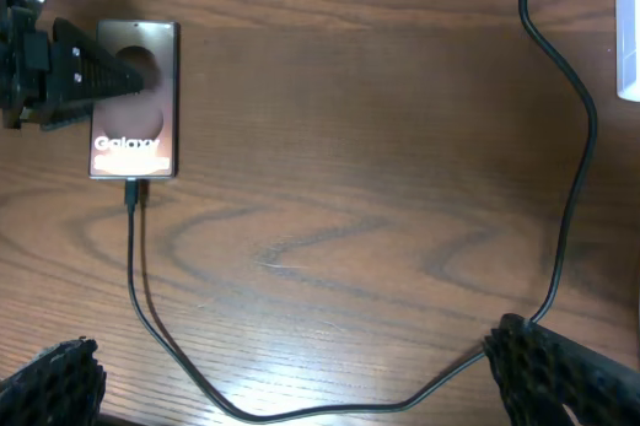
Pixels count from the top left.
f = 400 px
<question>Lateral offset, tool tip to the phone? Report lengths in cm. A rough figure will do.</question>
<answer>14 cm to the left</answer>
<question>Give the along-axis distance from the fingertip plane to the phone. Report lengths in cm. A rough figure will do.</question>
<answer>30 cm</answer>
